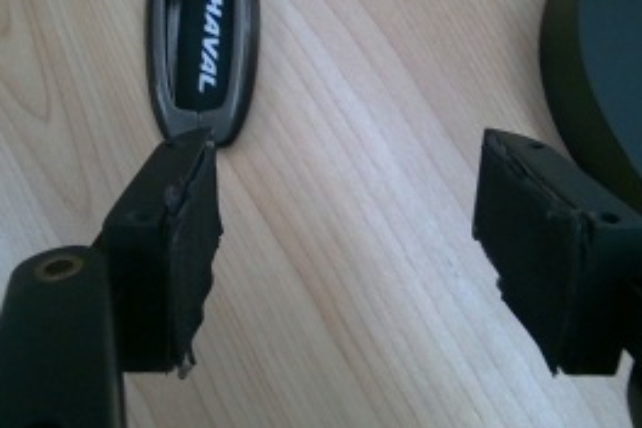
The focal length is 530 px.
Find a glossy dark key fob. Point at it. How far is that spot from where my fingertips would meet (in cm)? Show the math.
Where the fingertips would meet: at (344, 169), depth: about 11.2 cm
Glossy dark key fob: at (203, 10), depth: about 19.3 cm
Ahead = object depth - fingertip depth = 19.3 - 11.2 = 8.1 cm
Right of the fingertips: about -4.5 cm
Down from the fingertips: about -5.3 cm
Total distance = sqrt(ahead^2 + right^2 + down^2) = sqrt(8.1^2 + (-4.5)^2 + (-5.3)^2) = 10.7 cm
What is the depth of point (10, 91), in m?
0.201
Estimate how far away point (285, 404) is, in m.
0.179
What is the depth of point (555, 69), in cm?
19.4
